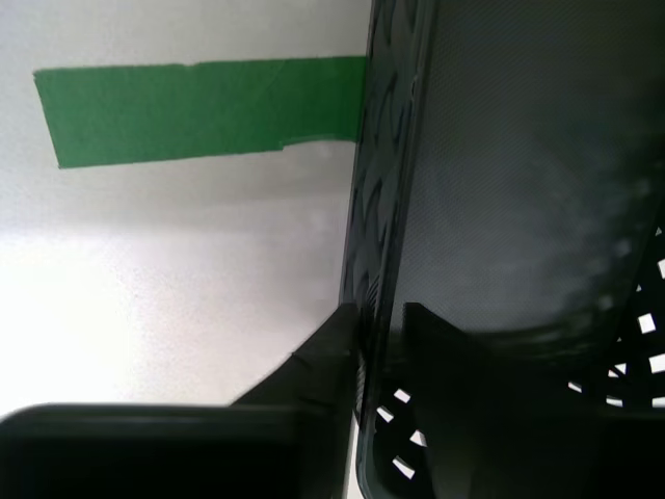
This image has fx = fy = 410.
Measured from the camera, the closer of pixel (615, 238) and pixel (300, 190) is pixel (300, 190).
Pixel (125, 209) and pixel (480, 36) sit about 11.5 centimetres from each other.
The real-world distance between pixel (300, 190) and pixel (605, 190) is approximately 10.6 centimetres.
